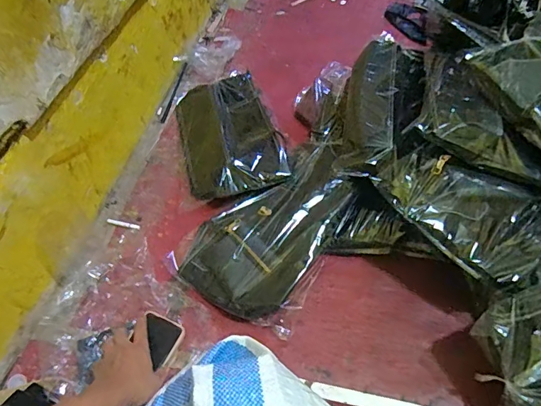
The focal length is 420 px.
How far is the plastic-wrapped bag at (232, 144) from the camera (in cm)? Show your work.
Endpoints: (216, 81), (244, 193)
Physical span ≈ 25.7 cm
Span in pixels = √((244 − 216)² + (193 − 81)²) = 115 px
Distance from the camera = focal length × physical span / span in pixels = 420 × 25.7 / 115 = 93.9 cm
